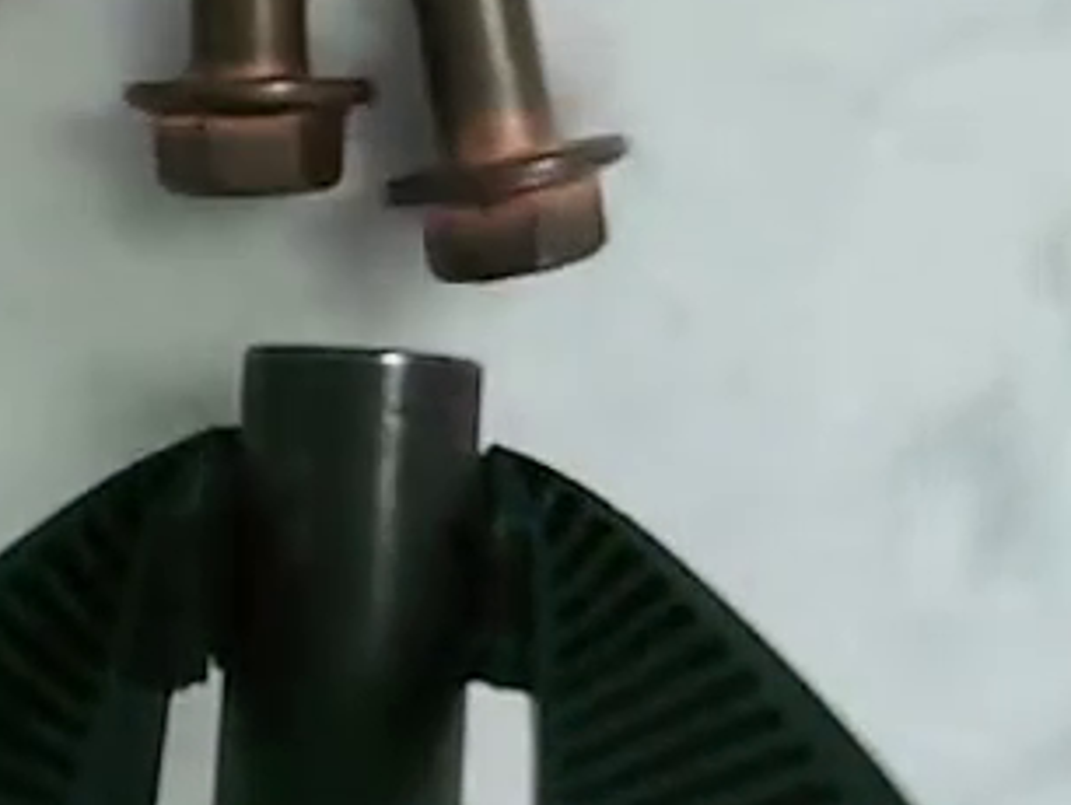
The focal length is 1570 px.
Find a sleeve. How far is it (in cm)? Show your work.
Position in the image: (341, 666)
Edge pixels: (237, 592), (478, 609)
Span in pixels = √((478 - 237)² + (609 - 592)²) = 242 px
Real span ≈ 1.8 cm
Depth = focal length · real span / span in pixels = 1570 · 1.8 / 242 = 11.7 cm
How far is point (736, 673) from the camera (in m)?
0.099
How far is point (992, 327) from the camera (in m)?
0.145
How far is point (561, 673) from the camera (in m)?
0.100
